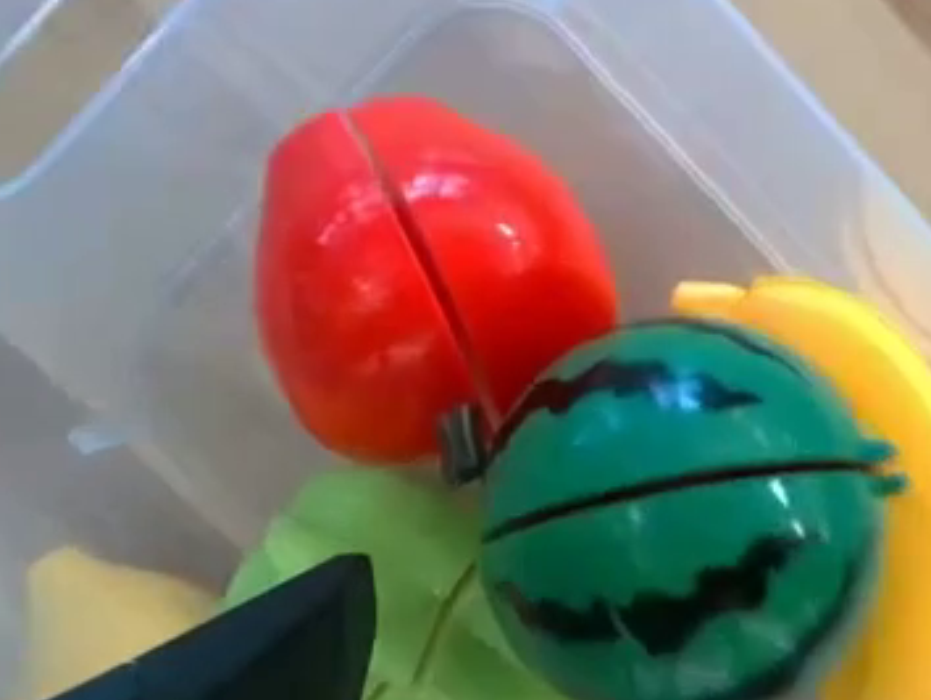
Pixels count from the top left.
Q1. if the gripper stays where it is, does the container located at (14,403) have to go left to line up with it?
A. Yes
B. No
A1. B.

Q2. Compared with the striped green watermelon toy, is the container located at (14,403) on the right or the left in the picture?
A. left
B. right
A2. A.

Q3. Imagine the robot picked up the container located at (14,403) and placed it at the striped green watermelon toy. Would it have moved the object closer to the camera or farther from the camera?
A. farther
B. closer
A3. B.

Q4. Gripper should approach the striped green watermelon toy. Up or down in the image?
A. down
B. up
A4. B.

